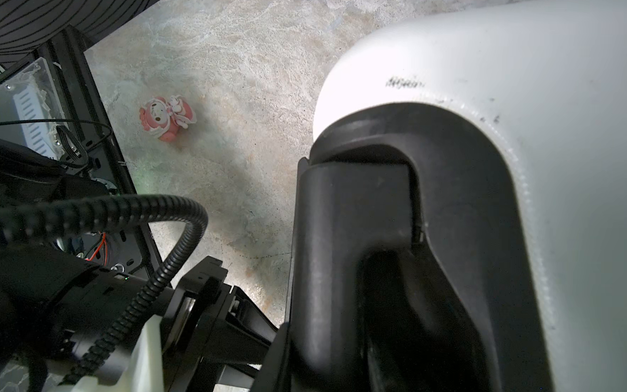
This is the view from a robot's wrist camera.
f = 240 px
[request] what is distance of the pink figurine at (167, 116) to the camera
Measure in mm. Tell me briefly.
[reply] Depth: 316 mm.
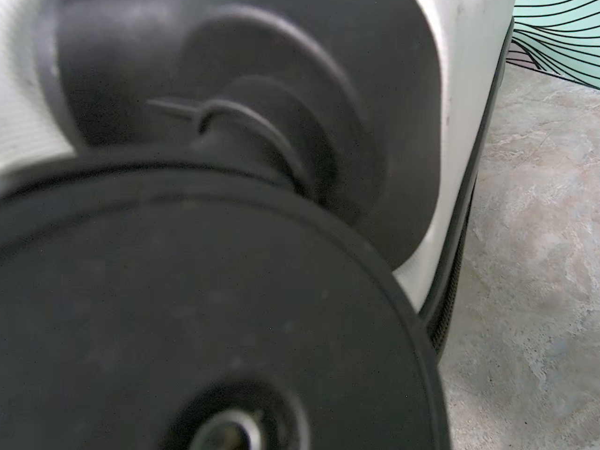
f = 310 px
[request] what is distance of the point at (586, 134) to the camera
Measure in mm. Tell me briefly.
[reply] Depth: 311 mm.
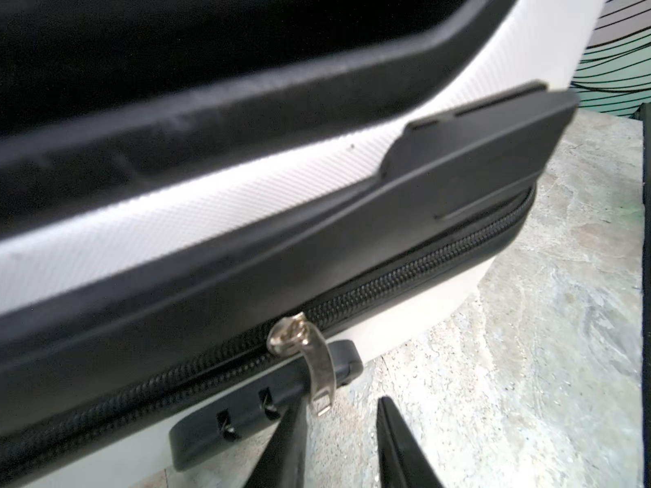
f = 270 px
[request] what is distance of the point at (531, 330) to the camera
Measure in mm. Tell me briefly.
[reply] Depth: 191 mm.
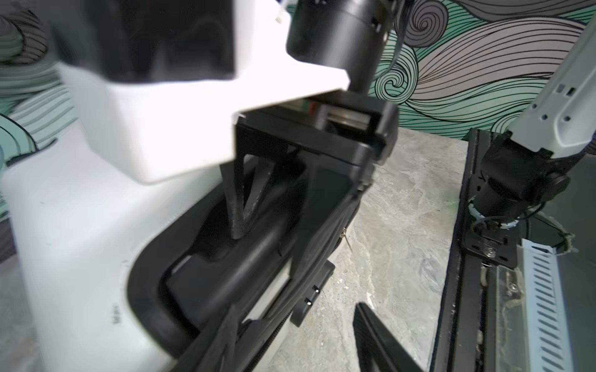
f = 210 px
[request] what is distance of the point at (142, 267) to the camera
Measure in mm. Tell me briefly.
[reply] Depth: 115 mm.
